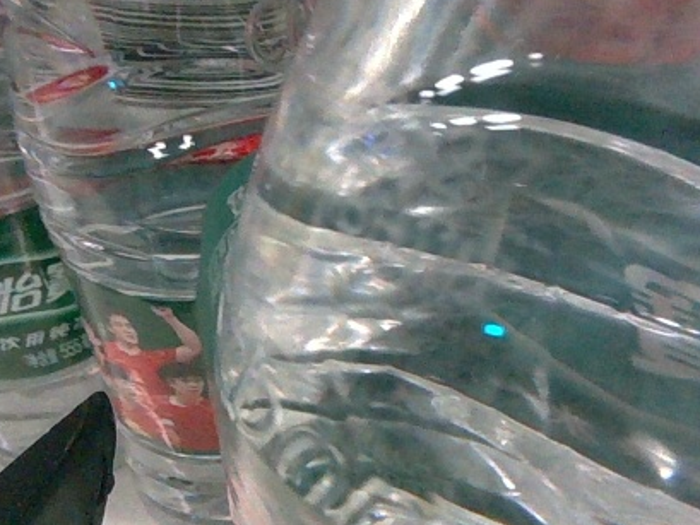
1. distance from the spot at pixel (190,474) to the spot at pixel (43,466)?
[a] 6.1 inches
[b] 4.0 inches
b
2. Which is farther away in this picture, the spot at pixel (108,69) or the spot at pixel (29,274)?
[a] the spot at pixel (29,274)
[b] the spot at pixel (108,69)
a
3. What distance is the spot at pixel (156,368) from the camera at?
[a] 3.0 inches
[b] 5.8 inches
b
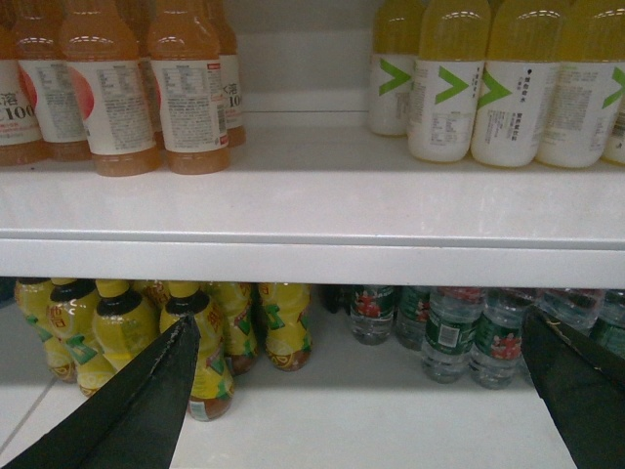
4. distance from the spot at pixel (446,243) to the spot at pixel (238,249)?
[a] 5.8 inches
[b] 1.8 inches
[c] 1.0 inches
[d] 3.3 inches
a
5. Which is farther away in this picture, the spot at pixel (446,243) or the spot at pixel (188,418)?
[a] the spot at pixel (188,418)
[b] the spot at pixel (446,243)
a
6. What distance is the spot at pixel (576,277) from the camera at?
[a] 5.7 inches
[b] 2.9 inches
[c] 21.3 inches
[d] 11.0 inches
d
